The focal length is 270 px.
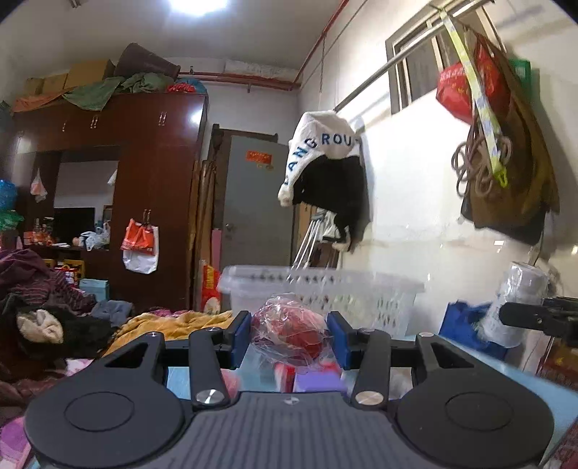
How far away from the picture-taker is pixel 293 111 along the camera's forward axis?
2987 mm

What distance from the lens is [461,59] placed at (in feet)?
1.50

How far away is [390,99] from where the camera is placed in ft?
3.95

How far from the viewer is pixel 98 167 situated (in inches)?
91.82

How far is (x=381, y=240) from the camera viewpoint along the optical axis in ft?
4.37

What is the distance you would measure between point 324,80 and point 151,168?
5.931ft

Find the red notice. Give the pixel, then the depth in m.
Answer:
(258, 157), 2.732 m

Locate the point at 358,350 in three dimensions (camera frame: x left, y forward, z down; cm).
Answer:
(-2.8, 10.1, 3.8)

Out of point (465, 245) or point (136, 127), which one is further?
point (136, 127)

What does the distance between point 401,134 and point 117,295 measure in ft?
8.31

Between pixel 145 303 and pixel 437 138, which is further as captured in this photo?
pixel 145 303

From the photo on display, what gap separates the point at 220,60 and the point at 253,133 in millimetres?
1125

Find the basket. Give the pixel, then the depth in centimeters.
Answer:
[325, 288], 30.3 centimeters

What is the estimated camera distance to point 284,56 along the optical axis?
2.50 meters

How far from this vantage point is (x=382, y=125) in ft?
4.27

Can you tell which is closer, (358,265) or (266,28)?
(358,265)

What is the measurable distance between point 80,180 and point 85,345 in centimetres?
249.5

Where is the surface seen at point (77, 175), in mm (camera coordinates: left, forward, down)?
(2421, 2264, -920)

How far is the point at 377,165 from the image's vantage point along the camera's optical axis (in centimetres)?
136.8
